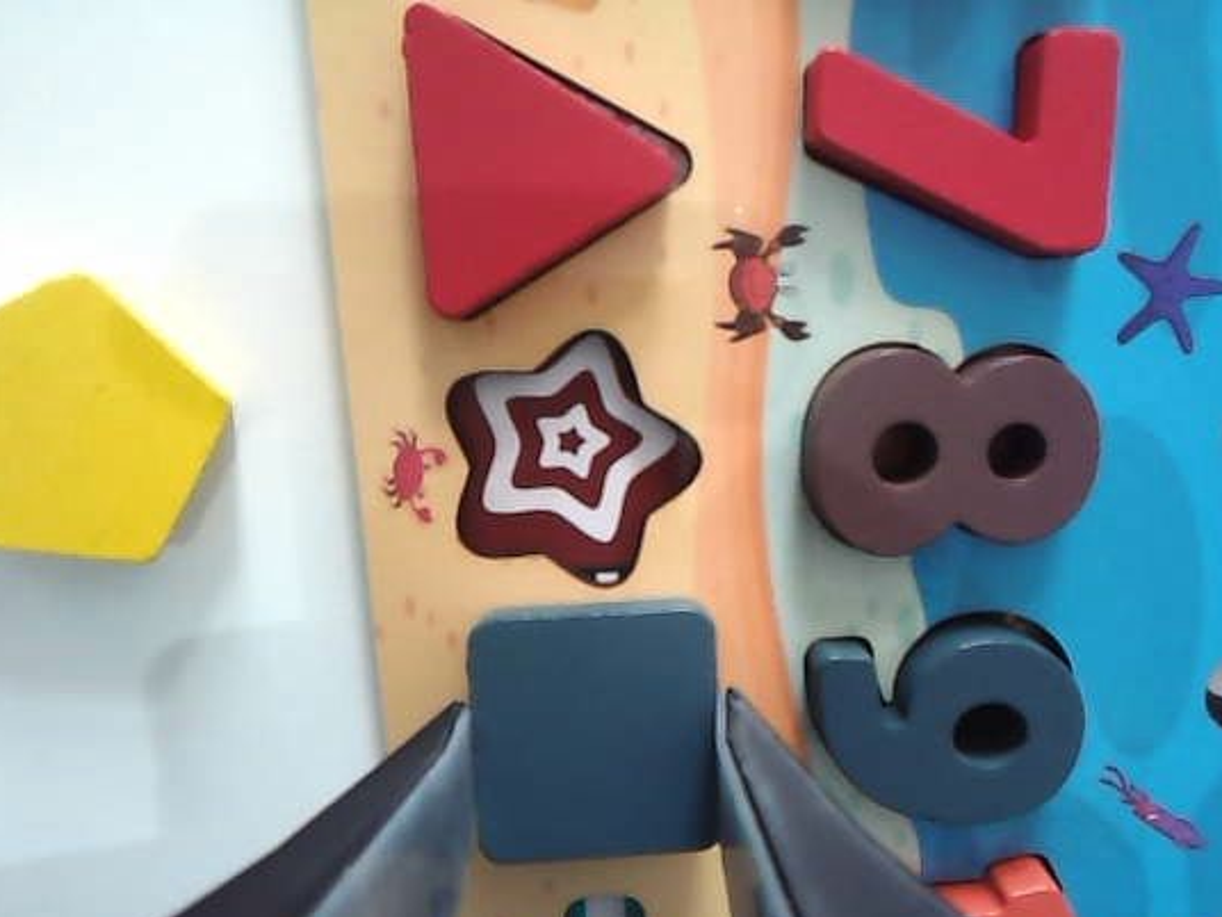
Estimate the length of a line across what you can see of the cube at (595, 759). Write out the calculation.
Actual size: about 3.3 cm
Edge pixels: (588, 604), (601, 857)
Apparent size = sqrt((601 - 588)^2 + (857 - 604)^2) = 253 px
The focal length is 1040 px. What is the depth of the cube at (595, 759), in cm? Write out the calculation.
Distance from the camera = focal length * actual size / apparent size = 1040 * 3.3 / 253 = 13.6 cm
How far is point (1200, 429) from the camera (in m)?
0.146
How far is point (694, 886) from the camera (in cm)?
15.6
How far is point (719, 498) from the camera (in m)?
0.144
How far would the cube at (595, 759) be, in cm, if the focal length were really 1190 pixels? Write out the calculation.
Distance from the camera = focal length * actual size / apparent size = 1190 * 3.3 / 253 = 15.5 cm
